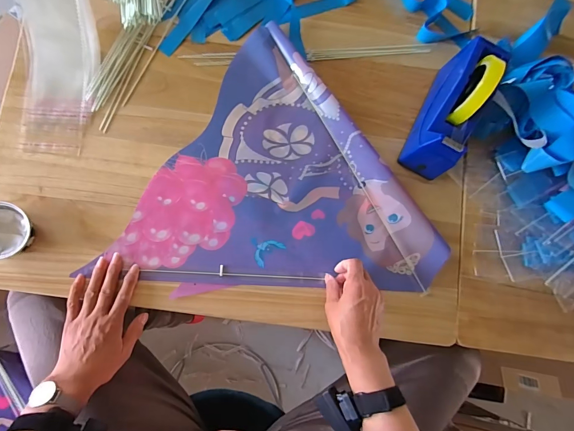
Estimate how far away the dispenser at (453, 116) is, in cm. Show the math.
Endpoints: (488, 40), (420, 176)
Physical span ≈ 24.6 cm
Apparent span = sqrt((488 - 420)^2 + (176 - 40)^2) = 152 px
Focal length ≈ 340 px
Depth = focal length * physical span / apparent span = 340 * 24.6 / 152 = 55.0 cm
